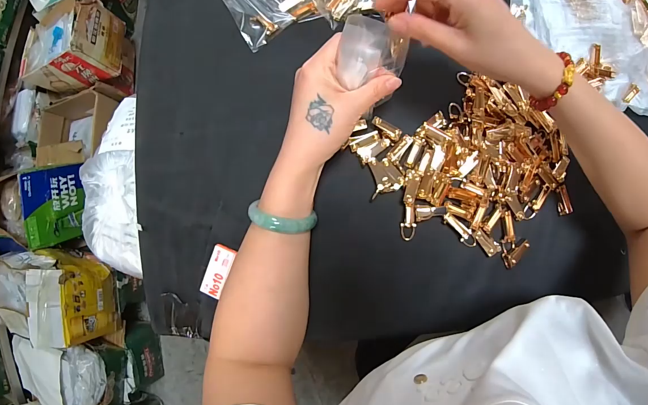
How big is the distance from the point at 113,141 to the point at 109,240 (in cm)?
13.3

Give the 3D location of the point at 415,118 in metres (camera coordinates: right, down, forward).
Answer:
(0.091, -0.083, 0.332)

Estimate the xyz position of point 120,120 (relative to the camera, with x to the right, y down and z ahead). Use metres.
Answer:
(-0.282, -0.113, 0.415)

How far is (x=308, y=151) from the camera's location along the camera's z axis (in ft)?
0.913

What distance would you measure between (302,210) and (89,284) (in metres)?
0.819

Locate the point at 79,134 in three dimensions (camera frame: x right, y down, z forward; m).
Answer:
(-0.957, -0.268, 1.105)

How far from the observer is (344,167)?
33.6 centimetres

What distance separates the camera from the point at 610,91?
0.295 metres

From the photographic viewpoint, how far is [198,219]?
0.346 metres

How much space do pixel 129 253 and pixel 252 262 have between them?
23.7cm

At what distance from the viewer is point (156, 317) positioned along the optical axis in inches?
13.82

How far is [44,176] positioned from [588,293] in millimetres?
1140

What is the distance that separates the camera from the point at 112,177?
0.378m

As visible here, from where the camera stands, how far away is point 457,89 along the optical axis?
0.333 m

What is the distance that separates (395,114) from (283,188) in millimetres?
138

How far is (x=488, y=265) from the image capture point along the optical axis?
31.6cm

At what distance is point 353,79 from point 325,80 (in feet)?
0.076

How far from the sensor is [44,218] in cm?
72.3
